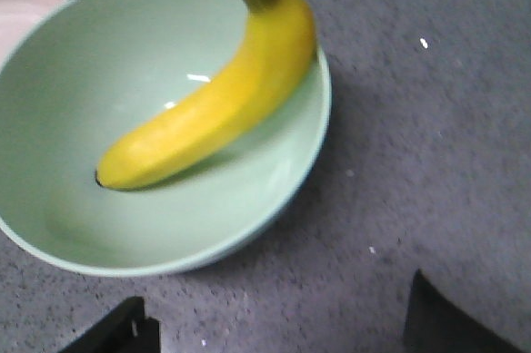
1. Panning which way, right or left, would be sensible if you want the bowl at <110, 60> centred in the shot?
Left.
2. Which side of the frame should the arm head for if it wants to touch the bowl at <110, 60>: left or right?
Left.
